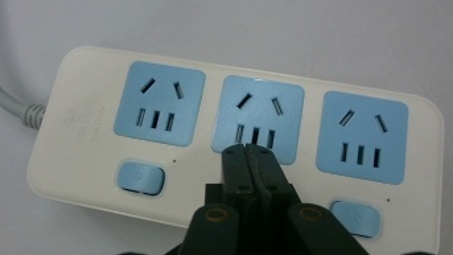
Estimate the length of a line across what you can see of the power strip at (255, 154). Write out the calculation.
True size ≈ 16.2 cm
Endpoints: (46, 119), (440, 185)
Size in the image = √((440 - 46)² + (185 - 119)²) = 399 px
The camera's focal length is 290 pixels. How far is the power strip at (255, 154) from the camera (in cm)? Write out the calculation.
Distance from the camera = focal length × true size / size in the image = 290 × 16.2 / 399 = 11.8 cm
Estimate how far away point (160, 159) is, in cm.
11.5
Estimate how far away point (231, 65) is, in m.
0.155
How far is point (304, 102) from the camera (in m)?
0.117
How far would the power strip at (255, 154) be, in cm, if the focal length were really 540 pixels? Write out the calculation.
Distance from the camera = focal length × true size / size in the image = 540 × 16.2 / 399 = 21.9 cm
